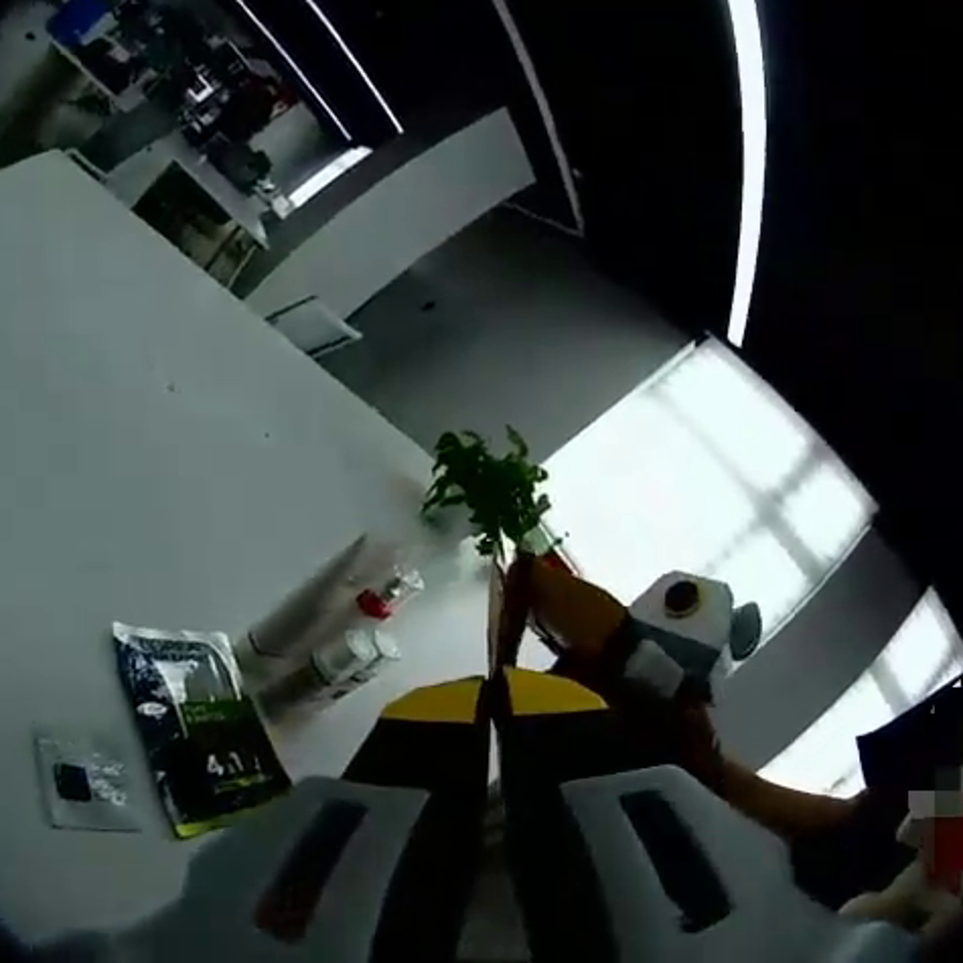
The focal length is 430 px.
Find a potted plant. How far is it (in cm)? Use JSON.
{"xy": [495, 487], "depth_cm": 111.6}
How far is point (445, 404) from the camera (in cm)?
313.2
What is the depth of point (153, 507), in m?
0.329
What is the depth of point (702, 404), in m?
2.563
